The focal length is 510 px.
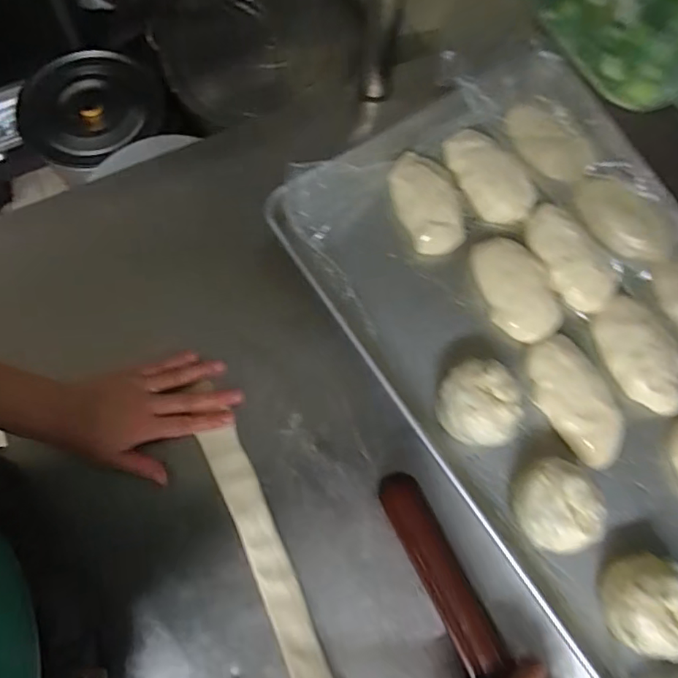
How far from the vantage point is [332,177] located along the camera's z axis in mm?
542

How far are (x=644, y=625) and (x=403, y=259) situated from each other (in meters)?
0.399

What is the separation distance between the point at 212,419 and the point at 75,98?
1.045 meters

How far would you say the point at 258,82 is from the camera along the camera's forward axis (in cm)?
111.4

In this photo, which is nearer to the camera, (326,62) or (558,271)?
(558,271)

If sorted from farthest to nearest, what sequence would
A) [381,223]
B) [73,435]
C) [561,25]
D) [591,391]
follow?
[381,223]
[591,391]
[73,435]
[561,25]

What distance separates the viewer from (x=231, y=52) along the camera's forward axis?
3.712 feet

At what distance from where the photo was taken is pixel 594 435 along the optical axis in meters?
0.487

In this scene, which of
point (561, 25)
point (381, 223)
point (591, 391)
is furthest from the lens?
point (381, 223)

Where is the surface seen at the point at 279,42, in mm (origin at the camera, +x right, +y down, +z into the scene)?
(-132, -657, 1119)

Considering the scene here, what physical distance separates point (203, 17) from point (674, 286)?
1094mm

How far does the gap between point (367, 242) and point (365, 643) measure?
39.2 cm

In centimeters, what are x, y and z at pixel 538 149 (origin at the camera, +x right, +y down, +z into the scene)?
(23.2, -22.0, 58.7)

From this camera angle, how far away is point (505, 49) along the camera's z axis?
1.936ft

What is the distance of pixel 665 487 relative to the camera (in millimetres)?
508

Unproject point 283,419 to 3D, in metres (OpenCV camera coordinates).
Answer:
(-0.056, 0.080, 0.504)

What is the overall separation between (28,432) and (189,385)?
0.141 meters

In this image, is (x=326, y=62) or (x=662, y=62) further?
(x=326, y=62)

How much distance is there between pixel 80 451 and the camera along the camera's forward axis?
1.496ft

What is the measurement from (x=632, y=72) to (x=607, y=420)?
0.340 metres

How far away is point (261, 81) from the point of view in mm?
1113

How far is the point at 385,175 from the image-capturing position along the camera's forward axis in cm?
57.7

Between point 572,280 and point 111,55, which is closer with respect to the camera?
point 572,280
